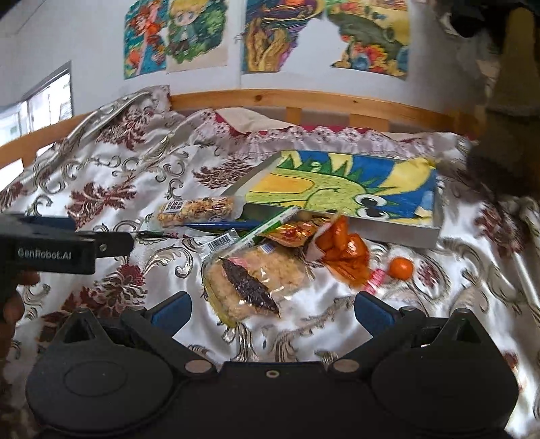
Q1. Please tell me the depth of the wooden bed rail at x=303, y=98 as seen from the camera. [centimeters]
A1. 64.9 centimeters

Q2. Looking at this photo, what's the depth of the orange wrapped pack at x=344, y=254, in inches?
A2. 11.3 inches

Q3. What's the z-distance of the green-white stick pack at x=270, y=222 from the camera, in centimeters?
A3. 32.3 centimeters

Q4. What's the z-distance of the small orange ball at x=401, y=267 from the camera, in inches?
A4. 10.7 inches

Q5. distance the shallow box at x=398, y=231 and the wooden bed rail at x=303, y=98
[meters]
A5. 0.527 meters

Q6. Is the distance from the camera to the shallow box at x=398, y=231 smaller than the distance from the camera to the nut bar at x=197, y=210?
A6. yep

